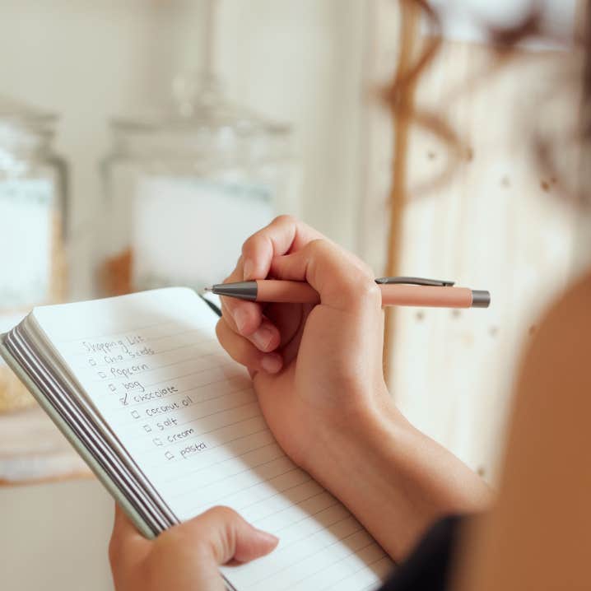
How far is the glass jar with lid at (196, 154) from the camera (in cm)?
93.3
